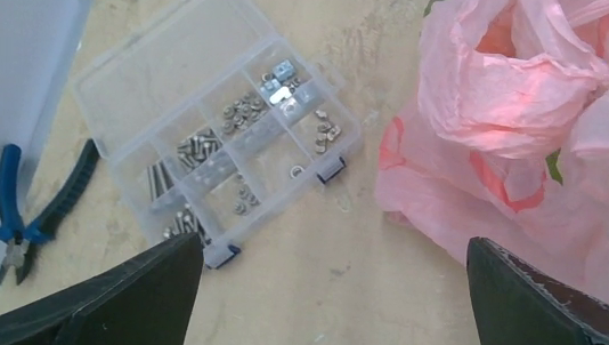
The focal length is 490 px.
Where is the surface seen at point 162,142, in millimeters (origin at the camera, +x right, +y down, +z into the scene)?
(-132, -29, 481)

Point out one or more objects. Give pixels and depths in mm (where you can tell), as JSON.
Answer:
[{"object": "bag", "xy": [575, 120]}, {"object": "box", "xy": [221, 131], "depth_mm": 480}]

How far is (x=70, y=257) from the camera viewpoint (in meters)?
0.49

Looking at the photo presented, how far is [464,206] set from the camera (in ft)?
1.11

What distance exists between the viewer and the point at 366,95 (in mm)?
451

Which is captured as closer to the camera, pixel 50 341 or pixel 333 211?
pixel 50 341

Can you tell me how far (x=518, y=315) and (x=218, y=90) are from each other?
41.5cm

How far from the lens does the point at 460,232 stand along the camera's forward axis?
33.8cm

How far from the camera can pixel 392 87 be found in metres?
0.45

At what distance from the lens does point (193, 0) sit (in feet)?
1.80

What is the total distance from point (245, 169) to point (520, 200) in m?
0.25

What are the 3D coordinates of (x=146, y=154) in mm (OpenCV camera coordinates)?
(-146, -17, 477)

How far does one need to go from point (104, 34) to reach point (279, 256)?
1.101 feet

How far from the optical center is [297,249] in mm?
423

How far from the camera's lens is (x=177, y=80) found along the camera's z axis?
1.705ft

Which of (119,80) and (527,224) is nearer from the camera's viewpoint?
(527,224)

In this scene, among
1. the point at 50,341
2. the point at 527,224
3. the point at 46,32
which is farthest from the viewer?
the point at 46,32

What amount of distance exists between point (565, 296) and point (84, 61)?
22.65 inches
